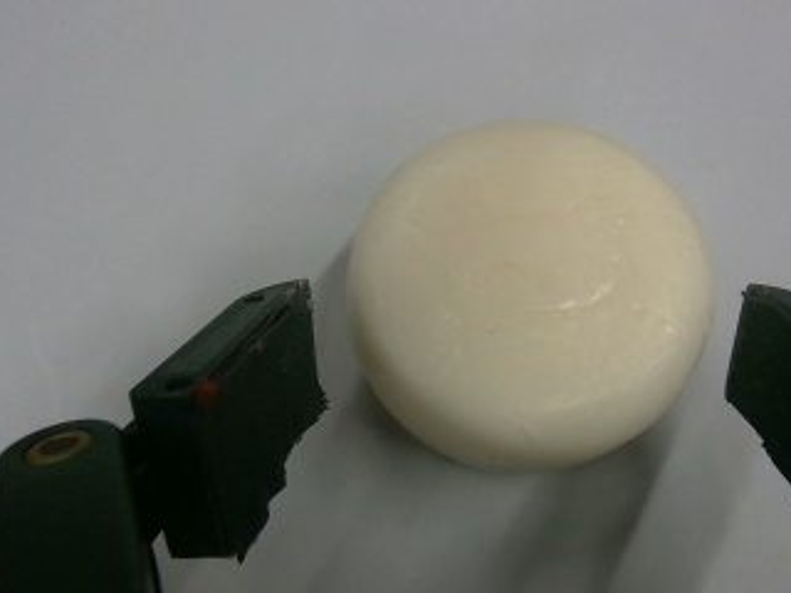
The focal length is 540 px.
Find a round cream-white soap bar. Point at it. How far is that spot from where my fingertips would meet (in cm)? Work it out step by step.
Where the fingertips would meet: pixel (520, 332), depth ≈ 11.4 cm
Round cream-white soap bar: pixel (530, 270), depth ≈ 9.3 cm
Forward = object depth − fingertip depth = 9.3 − 11.4 = -2.1 cm
Right of the fingertips ≈ 0.0 cm
Down from the fingertips ≈ -1.2 cm
Straight-line distance = √(forward² + right² + down²) = √((-2.1)² + 0.0² + (-1.2)²) = 2.4 cm
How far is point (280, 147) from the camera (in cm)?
13.7
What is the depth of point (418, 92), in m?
0.146
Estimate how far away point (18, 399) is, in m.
0.111
